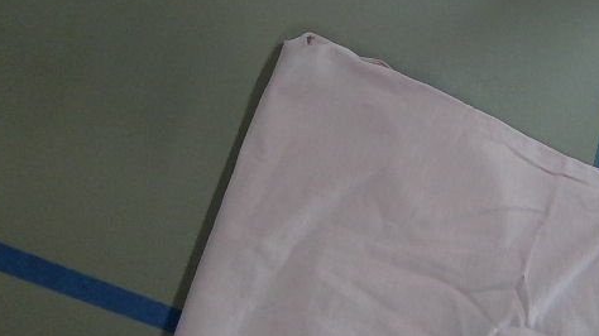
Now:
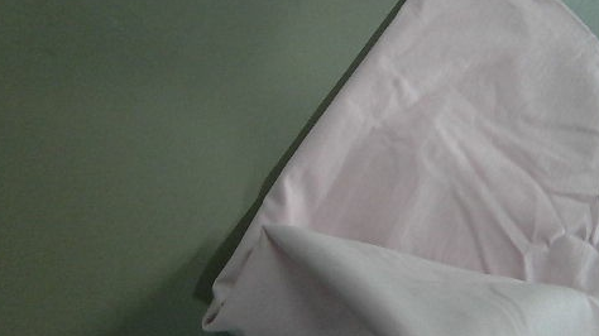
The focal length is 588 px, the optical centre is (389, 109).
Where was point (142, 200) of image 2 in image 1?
out of view
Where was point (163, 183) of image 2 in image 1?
out of view
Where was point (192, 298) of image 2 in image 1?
out of view
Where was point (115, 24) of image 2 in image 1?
out of view
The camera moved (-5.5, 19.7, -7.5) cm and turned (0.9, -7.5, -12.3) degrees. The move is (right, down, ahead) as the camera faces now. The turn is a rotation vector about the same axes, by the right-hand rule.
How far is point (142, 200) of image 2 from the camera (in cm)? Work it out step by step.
Match in image 1: out of view, so can't triangulate
Estimated depth ≈ 28.5 cm
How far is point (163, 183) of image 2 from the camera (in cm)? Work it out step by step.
Match in image 1: out of view, so can't triangulate
Estimated depth ≈ 28.9 cm
